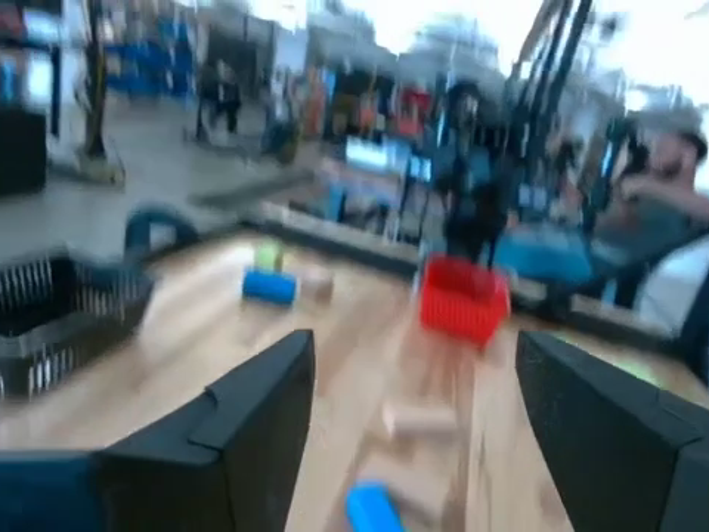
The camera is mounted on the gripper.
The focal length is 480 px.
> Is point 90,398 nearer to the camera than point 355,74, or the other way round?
point 90,398
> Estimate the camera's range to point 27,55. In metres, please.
3.4 meters
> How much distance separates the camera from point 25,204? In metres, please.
3.1 meters
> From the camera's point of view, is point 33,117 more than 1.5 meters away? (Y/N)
Y
